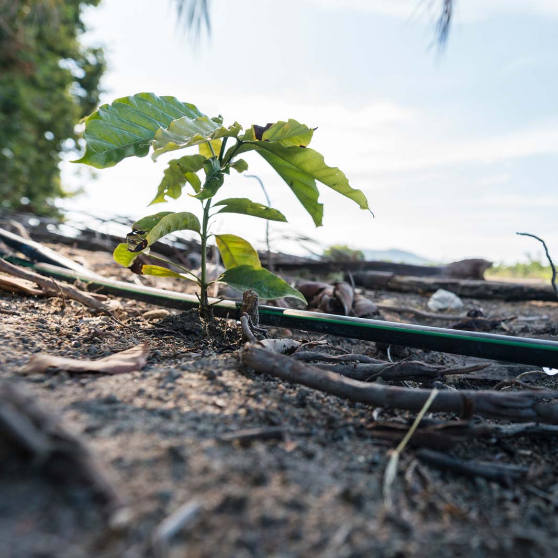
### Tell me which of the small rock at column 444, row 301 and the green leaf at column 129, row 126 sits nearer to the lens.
green leaf

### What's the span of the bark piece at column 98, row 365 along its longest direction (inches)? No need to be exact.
4

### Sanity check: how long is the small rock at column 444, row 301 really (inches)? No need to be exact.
3

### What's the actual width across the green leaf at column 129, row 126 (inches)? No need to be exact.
3

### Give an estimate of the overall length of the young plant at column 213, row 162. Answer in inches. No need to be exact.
13

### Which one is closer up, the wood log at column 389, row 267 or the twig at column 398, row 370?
twig

